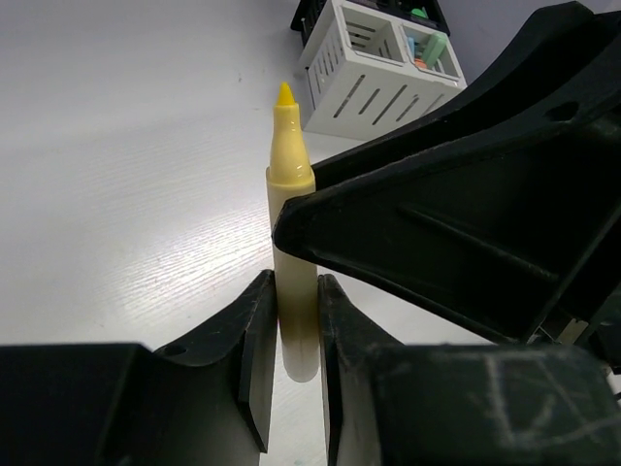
Operator: Camera-to-spot at pixel (x=427, y=117) range (millimeters)? No need to be exact.
Robot: 129 millimeters
Operator: What distance is there between the spot at pixel (x=365, y=158) and the yellow pen located at (x=287, y=165) (millimeters)? No need to be exact.
Robot: 33 millimeters
Operator: Range to the spot at pixel (x=77, y=298) (millimeters)? No need to be exact.
Robot: 325 millimeters
Operator: What's the difference between how far the spot at pixel (x=106, y=166) is and how far the yellow pen located at (x=287, y=165) is from the camera (millimeters)? No need to be exact.
Robot: 282 millimeters
Operator: Work out how far the spot at pixel (x=391, y=165) is from the camera's viewpoint. In millimeters, please. No need to be exact.
Robot: 104 millimeters
